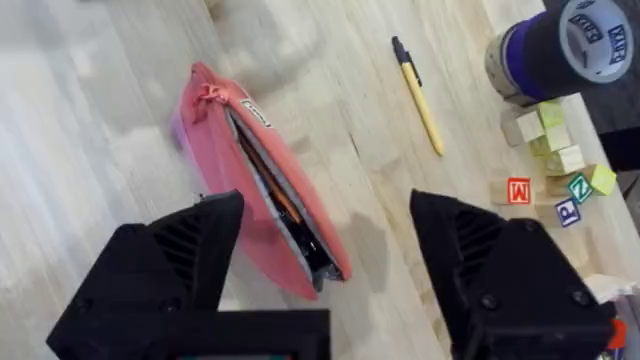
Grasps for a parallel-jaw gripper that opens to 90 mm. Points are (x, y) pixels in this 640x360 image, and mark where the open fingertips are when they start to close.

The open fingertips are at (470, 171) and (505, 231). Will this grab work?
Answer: No

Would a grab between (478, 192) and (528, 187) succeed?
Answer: Yes

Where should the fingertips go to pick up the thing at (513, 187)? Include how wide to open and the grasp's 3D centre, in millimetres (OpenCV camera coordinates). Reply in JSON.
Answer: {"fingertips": [[487, 161], [517, 223]], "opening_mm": 82, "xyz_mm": [211, 21, 433]}

